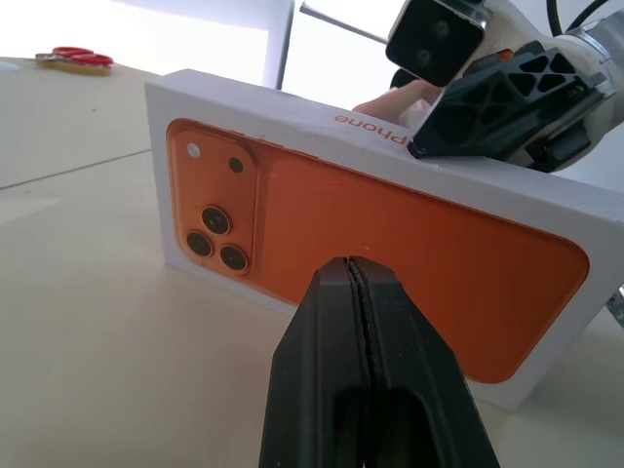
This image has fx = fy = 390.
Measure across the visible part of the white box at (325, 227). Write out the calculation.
Actual size: about 18.7 cm
Endpoints: (155, 175), (597, 311)
Size in pixels = sqrt((597 - 155)^2 + (311 - 175)^2) = 462 px
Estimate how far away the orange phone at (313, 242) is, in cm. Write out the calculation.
Actual size: about 16.7 cm
Endpoints: (172, 196), (552, 320)
Size in pixels = sqrt((552 - 172)^2 + (320 - 196)^2) = 400 px
Depth = focal length * actual size / size in pixels = 390 * 16.7 / 400 = 16.3 cm
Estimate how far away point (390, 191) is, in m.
0.132
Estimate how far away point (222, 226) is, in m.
0.181
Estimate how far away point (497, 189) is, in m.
0.119
